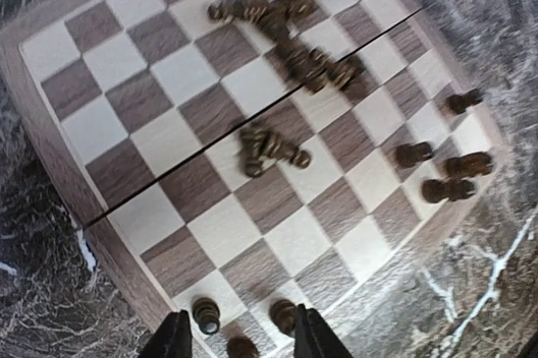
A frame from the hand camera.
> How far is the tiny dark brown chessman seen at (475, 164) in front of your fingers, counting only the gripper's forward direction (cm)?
about 10.3 cm
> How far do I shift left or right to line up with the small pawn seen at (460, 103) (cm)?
15.9 cm right
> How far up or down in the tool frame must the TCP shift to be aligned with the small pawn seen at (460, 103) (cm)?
2.4 cm up
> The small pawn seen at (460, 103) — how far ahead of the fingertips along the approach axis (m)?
about 0.147 m
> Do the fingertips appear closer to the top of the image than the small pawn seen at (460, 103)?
no
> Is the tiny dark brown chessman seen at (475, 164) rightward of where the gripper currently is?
yes
